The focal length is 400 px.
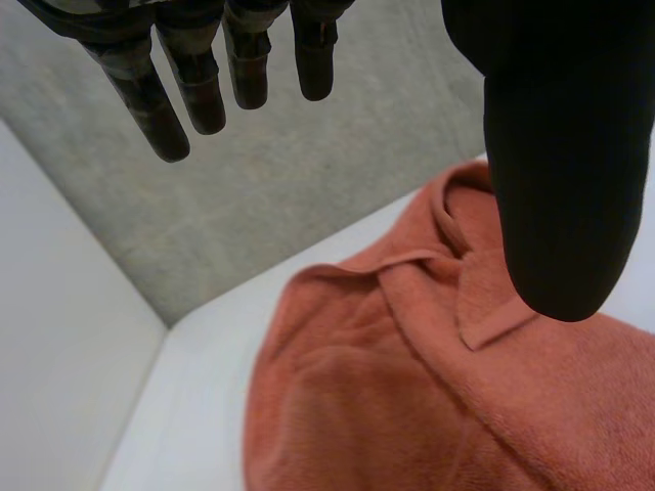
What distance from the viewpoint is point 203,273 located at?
0.649 metres

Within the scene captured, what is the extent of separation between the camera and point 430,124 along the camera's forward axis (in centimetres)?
62.2

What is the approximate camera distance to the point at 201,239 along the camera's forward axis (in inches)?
24.87

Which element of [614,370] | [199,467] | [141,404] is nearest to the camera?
[614,370]

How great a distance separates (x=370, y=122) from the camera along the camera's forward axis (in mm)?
608

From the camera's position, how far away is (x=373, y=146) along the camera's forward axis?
24.45 inches

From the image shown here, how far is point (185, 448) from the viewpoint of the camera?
36.7cm

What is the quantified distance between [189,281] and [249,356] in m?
0.250

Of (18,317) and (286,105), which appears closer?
(18,317)

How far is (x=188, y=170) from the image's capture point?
1.955 feet

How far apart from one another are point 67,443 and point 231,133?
425 mm

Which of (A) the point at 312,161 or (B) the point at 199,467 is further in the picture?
(A) the point at 312,161

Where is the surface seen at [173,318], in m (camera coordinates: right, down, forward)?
(-0.256, 0.115, 0.661)

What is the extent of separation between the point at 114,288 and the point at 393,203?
438mm

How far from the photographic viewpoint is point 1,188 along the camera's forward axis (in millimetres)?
473

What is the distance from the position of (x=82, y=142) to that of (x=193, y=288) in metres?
0.268

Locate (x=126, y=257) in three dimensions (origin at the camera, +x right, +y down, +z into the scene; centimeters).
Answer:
(-31.6, 1.3, 62.5)

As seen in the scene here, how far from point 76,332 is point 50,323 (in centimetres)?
3.3

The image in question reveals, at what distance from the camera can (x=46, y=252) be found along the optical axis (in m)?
0.486

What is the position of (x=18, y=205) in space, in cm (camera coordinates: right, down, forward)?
(-37.7, -5.3, 48.5)

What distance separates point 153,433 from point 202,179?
0.351 metres

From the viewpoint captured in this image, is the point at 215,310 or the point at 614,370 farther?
the point at 215,310

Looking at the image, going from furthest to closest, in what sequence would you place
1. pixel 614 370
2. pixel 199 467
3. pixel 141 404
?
1. pixel 141 404
2. pixel 199 467
3. pixel 614 370
